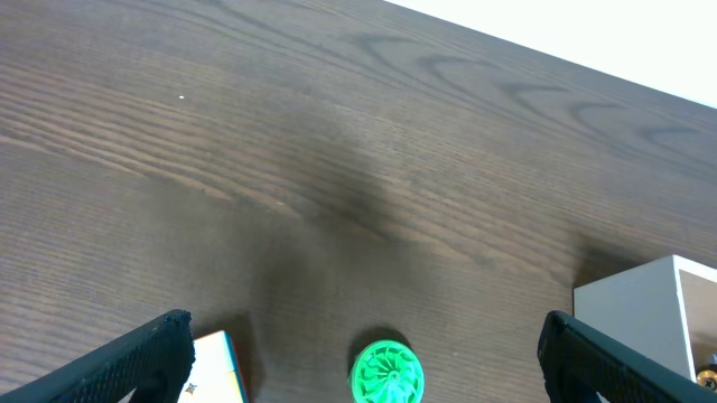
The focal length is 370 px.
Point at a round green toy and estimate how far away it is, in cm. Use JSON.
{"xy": [387, 373], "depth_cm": 25.3}
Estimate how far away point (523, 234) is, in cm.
36.5
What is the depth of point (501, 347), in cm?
30.6
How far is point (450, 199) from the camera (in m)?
0.366
